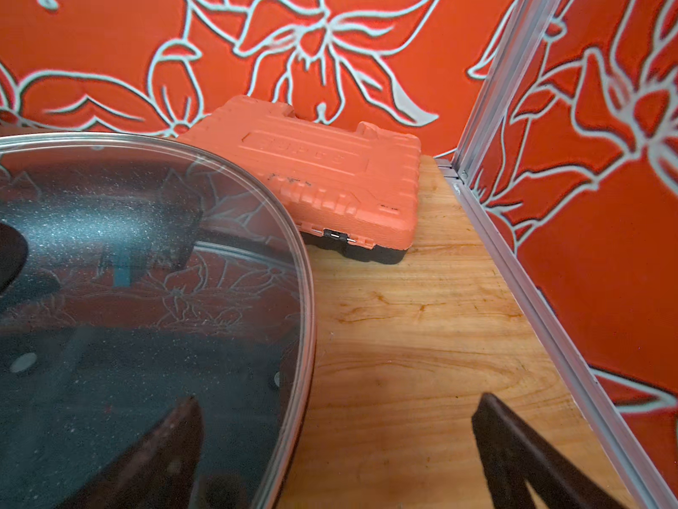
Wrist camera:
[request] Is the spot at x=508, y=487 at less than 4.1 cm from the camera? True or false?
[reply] false
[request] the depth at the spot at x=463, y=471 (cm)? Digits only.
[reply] 18.8
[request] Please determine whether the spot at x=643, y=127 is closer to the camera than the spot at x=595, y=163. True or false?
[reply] true
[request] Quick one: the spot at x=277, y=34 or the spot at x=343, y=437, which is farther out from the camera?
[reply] spot at x=277, y=34
